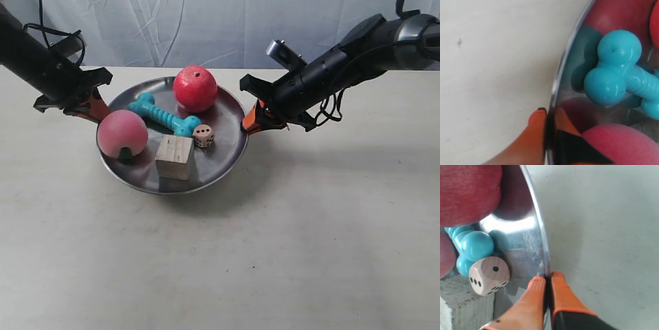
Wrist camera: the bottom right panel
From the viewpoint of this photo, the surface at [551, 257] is 21.3 centimetres away.
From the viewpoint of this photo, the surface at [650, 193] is 13.9 centimetres away.
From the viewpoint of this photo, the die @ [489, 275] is 15.1 centimetres away.
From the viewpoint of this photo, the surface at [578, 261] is 18.7 centimetres away.
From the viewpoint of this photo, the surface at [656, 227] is 13.8 centimetres away.
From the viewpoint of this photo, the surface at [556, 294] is 8.6 centimetres away.
